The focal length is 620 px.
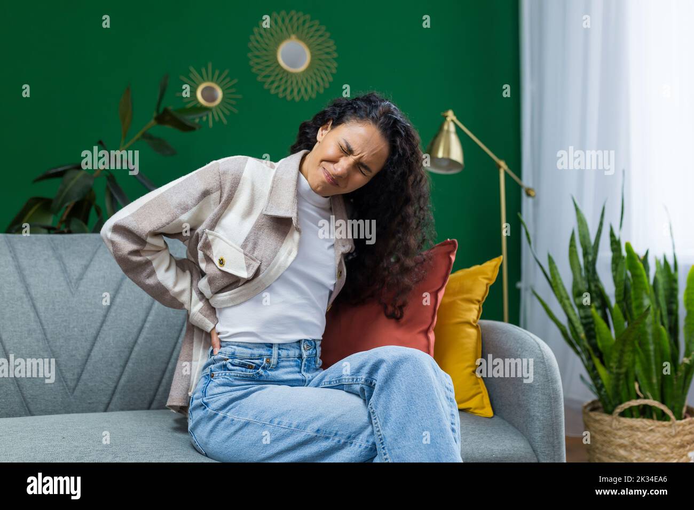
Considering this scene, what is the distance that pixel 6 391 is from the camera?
1.55 meters

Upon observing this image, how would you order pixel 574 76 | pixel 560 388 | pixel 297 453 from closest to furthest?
1. pixel 297 453
2. pixel 560 388
3. pixel 574 76

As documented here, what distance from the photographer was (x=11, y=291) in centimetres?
162

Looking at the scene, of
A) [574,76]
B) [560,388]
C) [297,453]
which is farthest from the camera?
[574,76]

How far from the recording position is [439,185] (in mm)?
2945

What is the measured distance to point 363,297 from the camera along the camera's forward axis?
1.65m

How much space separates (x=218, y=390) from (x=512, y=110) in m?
2.22

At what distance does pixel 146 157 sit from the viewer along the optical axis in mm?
2785

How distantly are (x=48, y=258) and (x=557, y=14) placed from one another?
231 cm

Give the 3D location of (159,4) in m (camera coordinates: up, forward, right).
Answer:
(1.13, 2.79, -0.84)

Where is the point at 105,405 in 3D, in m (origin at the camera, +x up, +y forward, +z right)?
(-0.40, 1.63, -0.64)

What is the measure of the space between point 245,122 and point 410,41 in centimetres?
87

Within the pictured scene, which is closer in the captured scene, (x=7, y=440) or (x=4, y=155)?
(x=7, y=440)

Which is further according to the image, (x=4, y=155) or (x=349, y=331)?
(x=4, y=155)

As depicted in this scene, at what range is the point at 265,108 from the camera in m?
2.85

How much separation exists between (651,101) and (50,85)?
250 cm

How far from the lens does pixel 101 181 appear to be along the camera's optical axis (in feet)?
9.07

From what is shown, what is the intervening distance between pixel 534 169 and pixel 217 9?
1.64 m

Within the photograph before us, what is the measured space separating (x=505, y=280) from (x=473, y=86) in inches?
38.6

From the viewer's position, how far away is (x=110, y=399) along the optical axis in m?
1.64

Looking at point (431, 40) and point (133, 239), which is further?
point (431, 40)

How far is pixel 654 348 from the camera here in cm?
188

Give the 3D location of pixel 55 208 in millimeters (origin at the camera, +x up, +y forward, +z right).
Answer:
(159, 2131, -1004)
